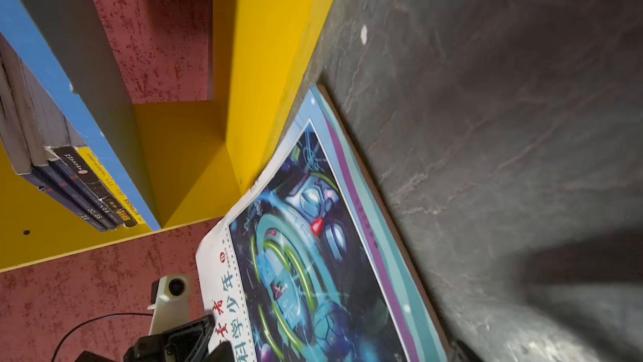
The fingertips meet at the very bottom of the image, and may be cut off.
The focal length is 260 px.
Operator: On which side, left or right, of the fingers is the magazine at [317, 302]? Reply in plain English.
Robot: Relative to my fingers, the magazine is on my left.
Operator: gripper pushed 0.1 m where it points... still short of the magazine? (Y/N)
Robot: N
